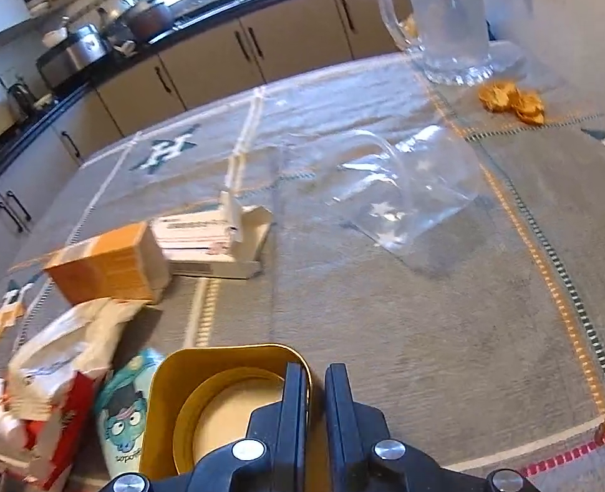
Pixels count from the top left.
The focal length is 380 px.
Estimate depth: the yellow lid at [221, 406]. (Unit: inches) 5.1 inches
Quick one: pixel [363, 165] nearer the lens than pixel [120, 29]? yes
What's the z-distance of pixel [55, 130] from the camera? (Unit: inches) 47.1 inches
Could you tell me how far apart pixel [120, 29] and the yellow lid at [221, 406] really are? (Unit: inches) 82.6 inches
